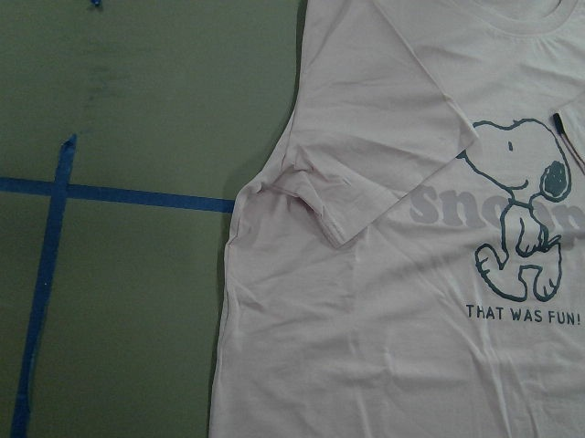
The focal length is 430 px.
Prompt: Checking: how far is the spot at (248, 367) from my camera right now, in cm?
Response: ~30.0 centimeters

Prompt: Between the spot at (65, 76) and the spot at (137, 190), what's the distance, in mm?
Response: ~102 millimeters

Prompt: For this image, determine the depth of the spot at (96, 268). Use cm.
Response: ~29.2 centimeters

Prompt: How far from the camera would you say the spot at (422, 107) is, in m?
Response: ~0.376 meters

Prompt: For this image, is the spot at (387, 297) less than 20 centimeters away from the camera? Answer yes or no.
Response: no

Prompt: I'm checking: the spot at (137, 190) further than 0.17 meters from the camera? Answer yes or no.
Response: yes

